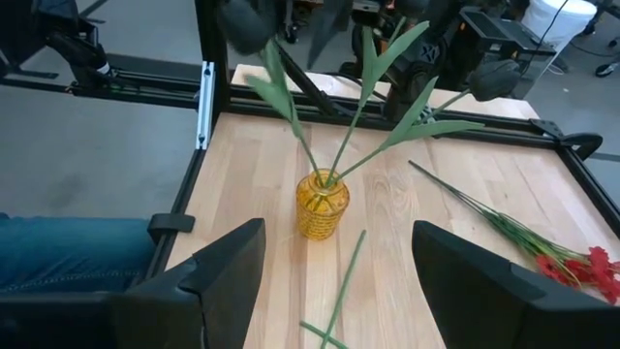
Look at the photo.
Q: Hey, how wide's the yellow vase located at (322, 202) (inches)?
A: roughly 2.5in
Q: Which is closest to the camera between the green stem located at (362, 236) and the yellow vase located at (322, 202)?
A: the yellow vase
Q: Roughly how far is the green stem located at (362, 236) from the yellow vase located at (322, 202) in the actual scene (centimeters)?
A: roughly 10.9cm
